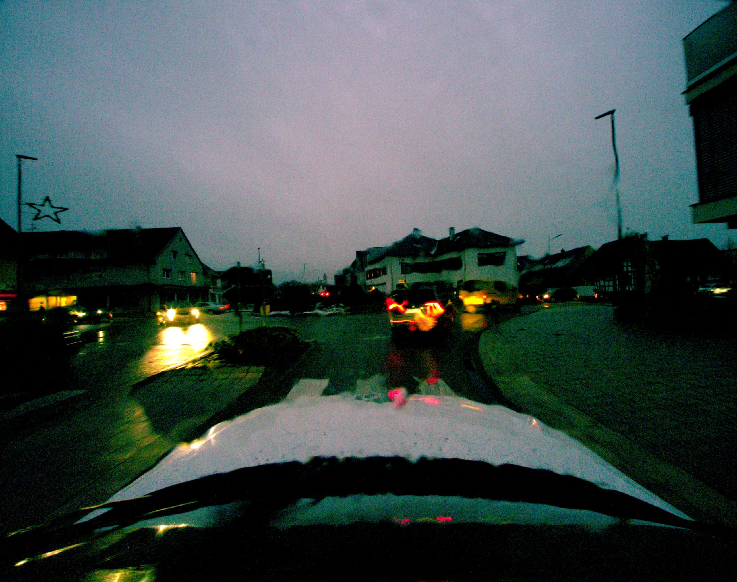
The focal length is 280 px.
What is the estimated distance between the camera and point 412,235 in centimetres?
5092

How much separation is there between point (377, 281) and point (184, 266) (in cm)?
3014

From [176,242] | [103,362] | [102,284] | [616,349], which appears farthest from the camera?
[176,242]

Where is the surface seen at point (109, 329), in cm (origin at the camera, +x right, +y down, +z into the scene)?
(-2698, 406, 2822)

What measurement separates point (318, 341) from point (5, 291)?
93.1 feet

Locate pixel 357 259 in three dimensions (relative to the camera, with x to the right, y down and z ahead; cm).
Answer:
(-399, -710, 6659)

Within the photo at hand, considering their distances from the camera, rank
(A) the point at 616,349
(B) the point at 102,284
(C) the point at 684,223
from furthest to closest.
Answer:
(B) the point at 102,284 → (C) the point at 684,223 → (A) the point at 616,349

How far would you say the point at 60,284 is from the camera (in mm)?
34909

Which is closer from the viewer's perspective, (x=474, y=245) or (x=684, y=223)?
(x=684, y=223)

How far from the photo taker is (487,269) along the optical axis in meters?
36.8

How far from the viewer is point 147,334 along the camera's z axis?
40.2 ft

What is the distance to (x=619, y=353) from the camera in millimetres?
5166

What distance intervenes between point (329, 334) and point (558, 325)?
24.8 ft

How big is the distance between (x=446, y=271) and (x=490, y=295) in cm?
2507

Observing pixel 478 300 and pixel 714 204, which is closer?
pixel 714 204

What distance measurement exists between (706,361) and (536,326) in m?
4.40

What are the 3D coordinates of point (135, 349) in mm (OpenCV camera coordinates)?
(-7293, 1812, 8450)

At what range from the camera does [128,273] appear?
35.7 metres

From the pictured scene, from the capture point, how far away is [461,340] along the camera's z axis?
8.17 meters

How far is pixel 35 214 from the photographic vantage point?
42.0ft

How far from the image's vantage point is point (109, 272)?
3550 centimetres

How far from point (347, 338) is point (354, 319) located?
17.6 feet

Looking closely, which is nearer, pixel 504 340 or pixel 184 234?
pixel 504 340
